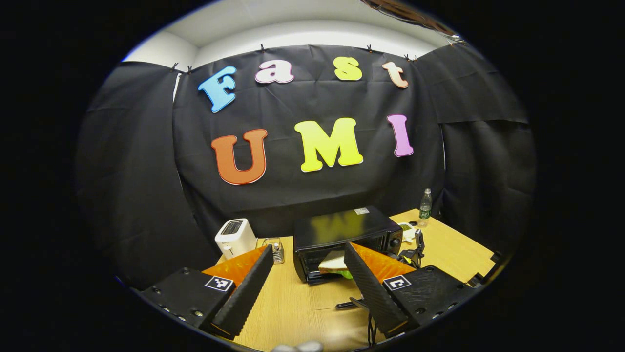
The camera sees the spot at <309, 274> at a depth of 16 inches.
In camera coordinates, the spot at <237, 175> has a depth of 27 inches.
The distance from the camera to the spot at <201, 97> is 23 inches.
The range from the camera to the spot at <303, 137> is 28 inches.
